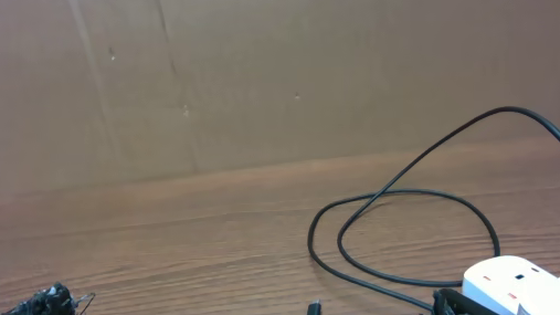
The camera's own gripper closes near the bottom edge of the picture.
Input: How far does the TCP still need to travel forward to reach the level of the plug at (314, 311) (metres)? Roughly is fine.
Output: Around 0.17 metres to go.
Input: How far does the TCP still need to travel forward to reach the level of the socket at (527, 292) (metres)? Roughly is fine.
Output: Around 0.12 metres to go.
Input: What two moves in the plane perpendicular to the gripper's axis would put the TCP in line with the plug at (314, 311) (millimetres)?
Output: To line the gripper up with the plug at (314, 311) in its own frame, it should move 49 millimetres to the right and 172 millimetres down.
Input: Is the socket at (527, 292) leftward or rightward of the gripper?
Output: Right, judging by the image.
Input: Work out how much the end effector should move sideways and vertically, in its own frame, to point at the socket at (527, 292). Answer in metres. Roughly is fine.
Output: It's 0.19 metres to the right and 0.11 metres down in the gripper's frame.
